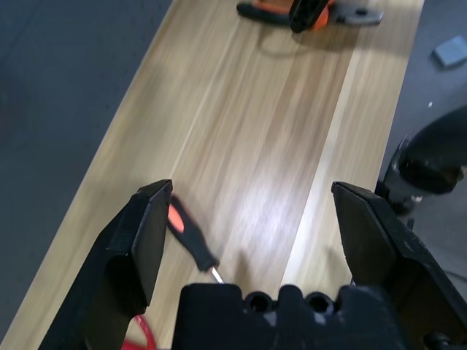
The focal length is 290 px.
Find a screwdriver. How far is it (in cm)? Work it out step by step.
Position in the image: (182, 225)
Edges: (185, 247), (202, 235)
Apparent span = sqrt((202 - 185)**2 + (247 - 235)**2) = 21 px
True span ~ 1.9 cm
Depth = focal length * true span / apparent span = 290 * 1.9 / 21 = 26.2 cm
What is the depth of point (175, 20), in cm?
36.2
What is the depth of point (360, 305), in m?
0.059
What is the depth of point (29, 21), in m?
0.223
